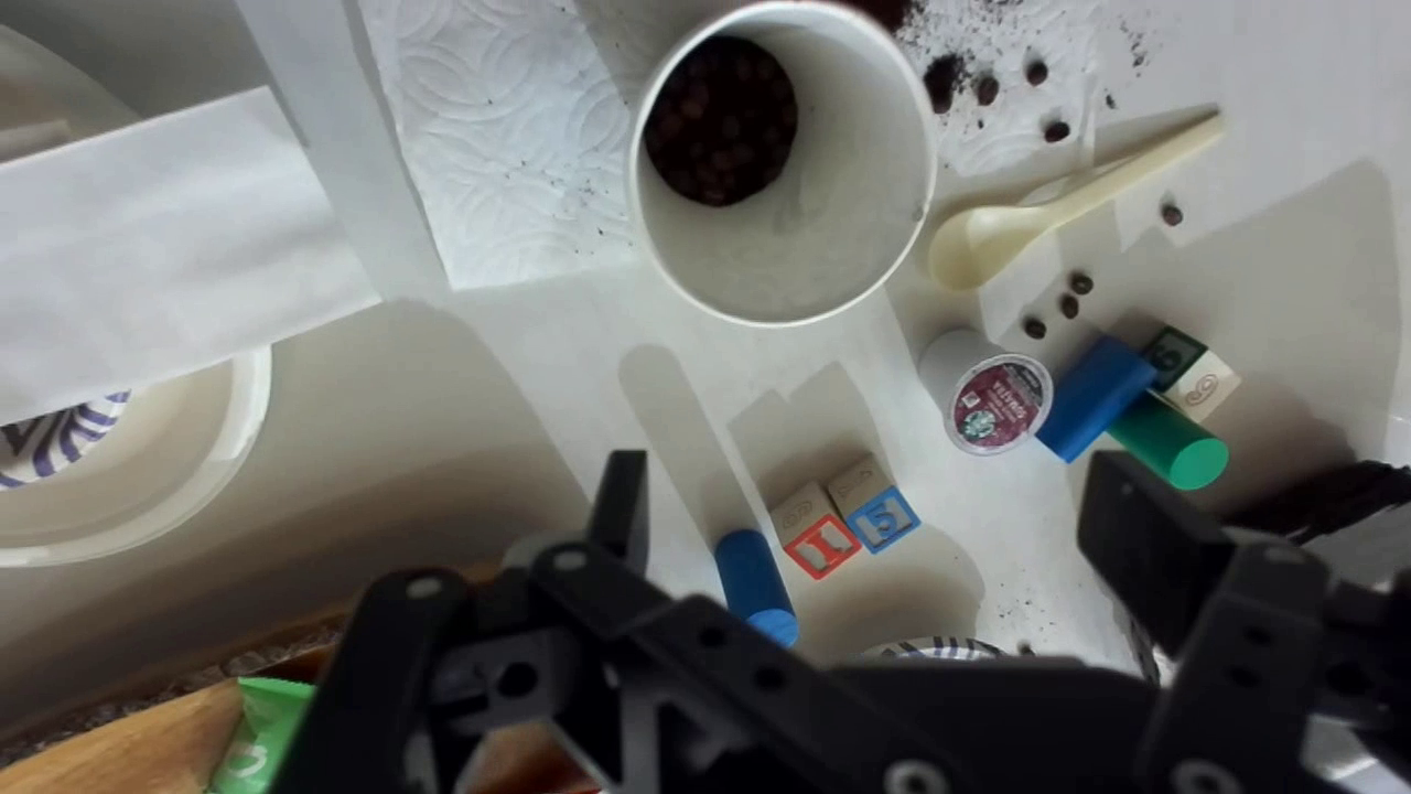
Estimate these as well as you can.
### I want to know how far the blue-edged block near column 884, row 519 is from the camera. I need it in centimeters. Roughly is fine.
39 cm

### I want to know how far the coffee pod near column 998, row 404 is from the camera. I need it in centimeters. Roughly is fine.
35 cm

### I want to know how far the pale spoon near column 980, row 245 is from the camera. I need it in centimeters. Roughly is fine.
36 cm

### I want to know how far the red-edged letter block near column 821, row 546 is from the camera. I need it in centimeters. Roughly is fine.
39 cm

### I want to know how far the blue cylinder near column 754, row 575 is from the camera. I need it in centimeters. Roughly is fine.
38 cm

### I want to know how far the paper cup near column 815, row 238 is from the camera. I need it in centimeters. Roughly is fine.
28 cm

